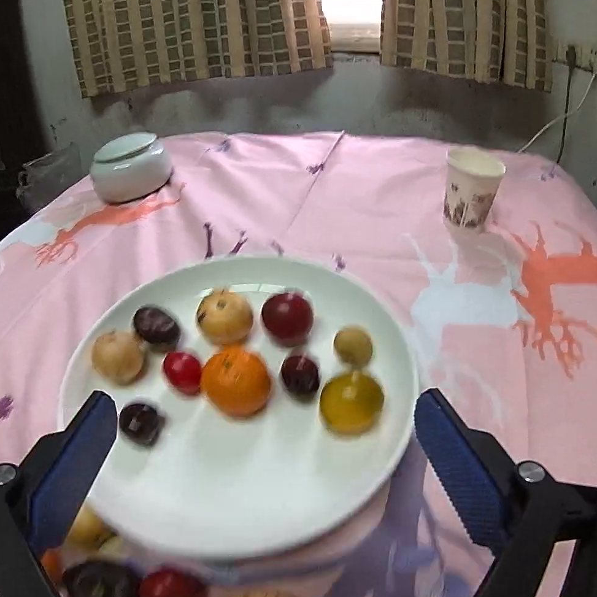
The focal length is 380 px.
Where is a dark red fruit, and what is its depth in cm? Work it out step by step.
Position in the image: (288, 316)
Opposite edges: (265, 327), (312, 311)
Apparent size = √((312 - 265)² + (327 - 311)²) = 50 px
True size ≈ 3.7 cm
Depth = focal length × true size / apparent size = 380 × 3.7 / 50 = 28.1 cm
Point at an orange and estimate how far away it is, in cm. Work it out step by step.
Position in the image: (237, 382)
Opposite edges: (213, 356), (263, 407)
Apparent size = √((263 - 213)² + (407 - 356)²) = 71 px
True size ≈ 4.8 cm
Depth = focal length × true size / apparent size = 380 × 4.8 / 71 = 25.7 cm
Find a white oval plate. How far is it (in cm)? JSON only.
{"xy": [223, 488], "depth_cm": 21.3}
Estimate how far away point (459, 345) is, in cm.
27.4
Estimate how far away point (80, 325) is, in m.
0.351
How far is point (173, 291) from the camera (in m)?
0.336
